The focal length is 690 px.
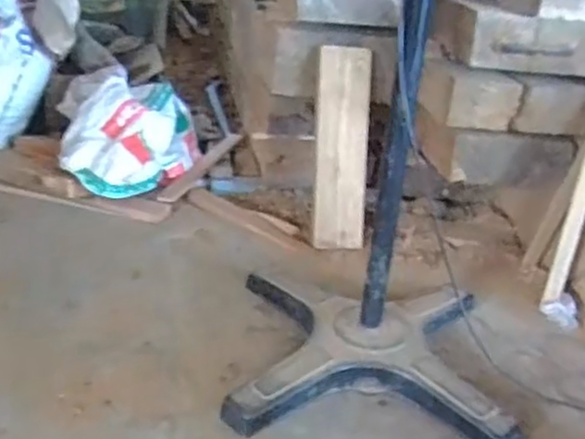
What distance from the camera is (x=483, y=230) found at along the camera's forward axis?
1812 millimetres

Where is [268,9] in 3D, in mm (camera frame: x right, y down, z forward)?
(-59, -528, 1749)

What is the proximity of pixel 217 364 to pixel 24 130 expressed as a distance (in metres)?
0.992

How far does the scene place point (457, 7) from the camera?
55.55 inches

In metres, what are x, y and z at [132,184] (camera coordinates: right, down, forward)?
(-0.383, -0.083, 1.681)

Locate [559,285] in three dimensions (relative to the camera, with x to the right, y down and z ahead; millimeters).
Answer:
(578, 143, 1481)

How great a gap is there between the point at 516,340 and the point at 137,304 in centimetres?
76.8

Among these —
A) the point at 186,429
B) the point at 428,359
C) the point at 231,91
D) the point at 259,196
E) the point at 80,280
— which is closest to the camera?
the point at 186,429

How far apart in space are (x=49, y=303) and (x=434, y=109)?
3.015 feet

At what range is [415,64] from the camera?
3.407 feet

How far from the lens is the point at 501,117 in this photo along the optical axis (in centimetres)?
151.8

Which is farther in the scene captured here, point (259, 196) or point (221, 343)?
point (259, 196)

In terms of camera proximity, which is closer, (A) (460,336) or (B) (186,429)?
(B) (186,429)

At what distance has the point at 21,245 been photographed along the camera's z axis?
1496mm

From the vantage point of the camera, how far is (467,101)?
4.800 ft

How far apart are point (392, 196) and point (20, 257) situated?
31.61 inches

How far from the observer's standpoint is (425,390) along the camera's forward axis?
1.152 metres

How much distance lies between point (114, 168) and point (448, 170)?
0.789 metres

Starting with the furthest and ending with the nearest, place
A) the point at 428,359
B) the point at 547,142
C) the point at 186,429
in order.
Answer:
the point at 547,142, the point at 428,359, the point at 186,429

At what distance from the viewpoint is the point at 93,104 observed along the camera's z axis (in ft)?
5.739

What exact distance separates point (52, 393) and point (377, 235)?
1.929 ft

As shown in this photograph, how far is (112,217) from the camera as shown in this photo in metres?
1.675
